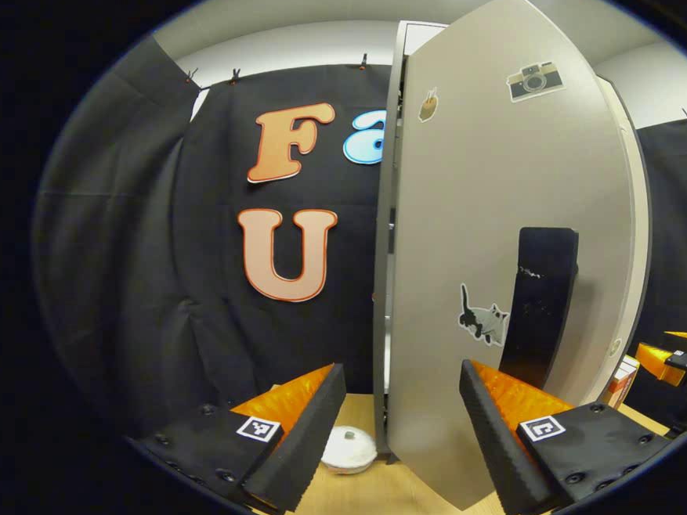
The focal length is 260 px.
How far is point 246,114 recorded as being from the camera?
674mm

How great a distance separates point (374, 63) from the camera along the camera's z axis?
63.9 centimetres

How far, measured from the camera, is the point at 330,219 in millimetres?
687

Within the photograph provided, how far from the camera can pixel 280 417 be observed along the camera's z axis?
8.7cm

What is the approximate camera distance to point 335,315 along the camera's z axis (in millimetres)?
709

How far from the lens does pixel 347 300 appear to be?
2.312 feet

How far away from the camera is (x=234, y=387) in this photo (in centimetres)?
69.8

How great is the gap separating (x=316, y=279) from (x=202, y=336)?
445 millimetres

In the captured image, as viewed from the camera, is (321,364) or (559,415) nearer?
(559,415)

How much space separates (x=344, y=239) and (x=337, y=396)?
1.926ft

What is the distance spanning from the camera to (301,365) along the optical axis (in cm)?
72.8

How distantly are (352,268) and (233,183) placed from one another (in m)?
0.47

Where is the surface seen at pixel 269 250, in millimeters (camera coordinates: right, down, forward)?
(-216, -23, 700)

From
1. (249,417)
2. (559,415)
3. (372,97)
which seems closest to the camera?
(559,415)

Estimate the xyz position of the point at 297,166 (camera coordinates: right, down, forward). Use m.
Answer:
(-0.147, -0.296, 0.683)

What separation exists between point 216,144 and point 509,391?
924mm

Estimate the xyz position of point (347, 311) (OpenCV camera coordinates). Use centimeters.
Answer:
(0.7, 17.7, 70.7)

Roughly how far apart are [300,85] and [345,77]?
0.524 ft

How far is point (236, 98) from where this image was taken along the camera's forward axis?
2.193 ft

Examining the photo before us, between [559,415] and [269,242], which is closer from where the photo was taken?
[559,415]

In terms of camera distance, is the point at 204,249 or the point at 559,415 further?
the point at 204,249

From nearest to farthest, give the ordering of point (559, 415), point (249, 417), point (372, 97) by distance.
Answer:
1. point (559, 415)
2. point (249, 417)
3. point (372, 97)
